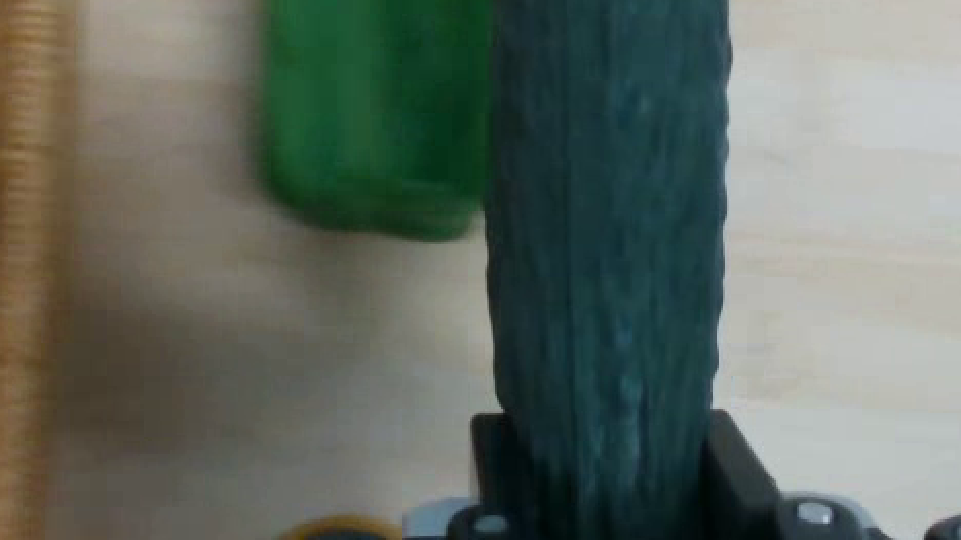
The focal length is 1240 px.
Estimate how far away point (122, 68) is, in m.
0.332
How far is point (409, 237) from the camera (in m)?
0.302
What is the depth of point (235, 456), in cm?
31.8
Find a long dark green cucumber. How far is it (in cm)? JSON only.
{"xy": [604, 208], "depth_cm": 16.8}
